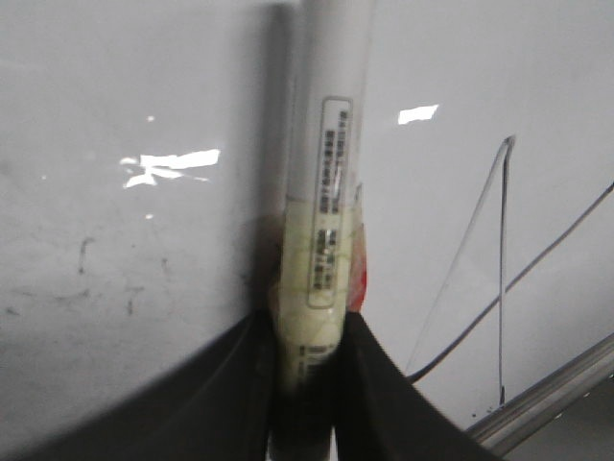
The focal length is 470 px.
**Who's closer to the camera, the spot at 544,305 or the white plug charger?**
no white plug charger in this image

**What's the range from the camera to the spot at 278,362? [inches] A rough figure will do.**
4in

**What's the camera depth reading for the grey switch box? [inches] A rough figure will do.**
can't see any grey switch box

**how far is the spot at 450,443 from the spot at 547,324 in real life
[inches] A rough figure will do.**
6in

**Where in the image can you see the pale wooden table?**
no pale wooden table in this image

